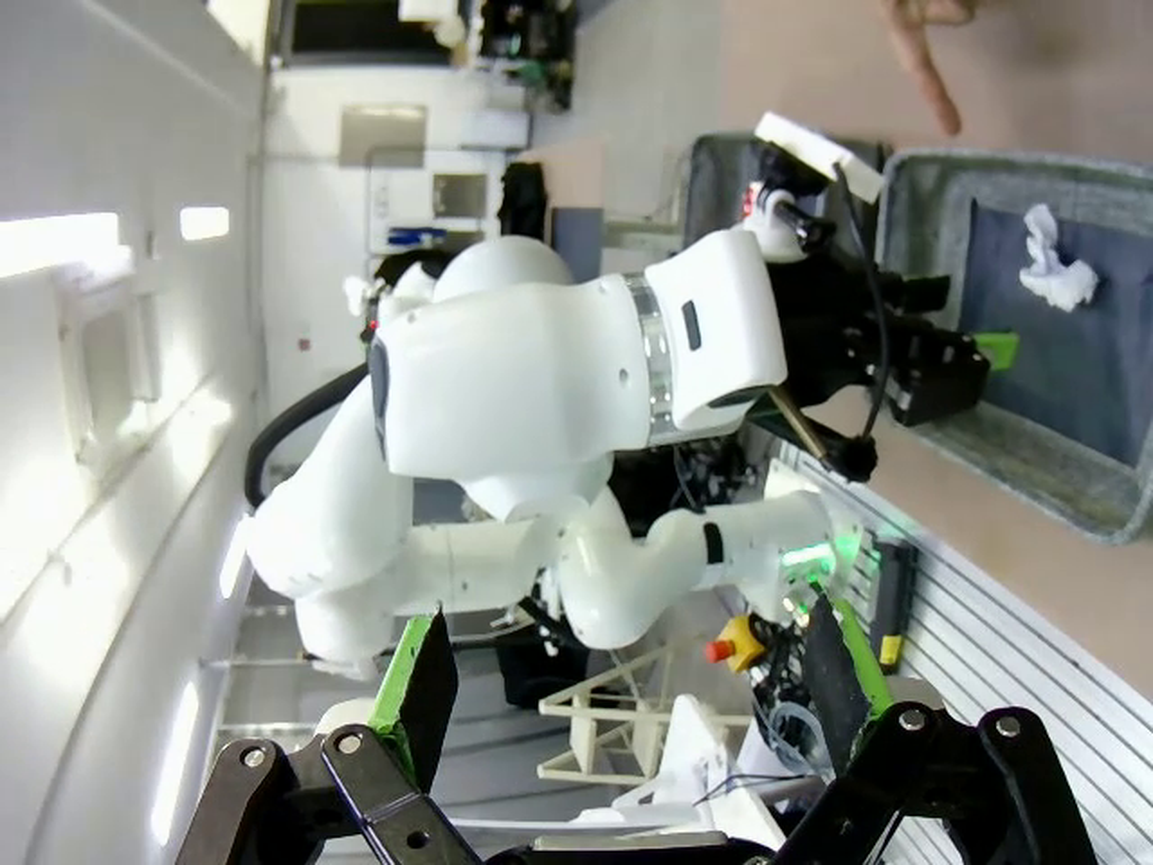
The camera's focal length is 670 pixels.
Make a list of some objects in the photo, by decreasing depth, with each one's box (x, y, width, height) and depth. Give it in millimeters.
1. gray plastic bin: [877, 150, 276, 394]; 390 mm
2. crumpled white tissue: [1020, 204, 79, 108]; 345 mm

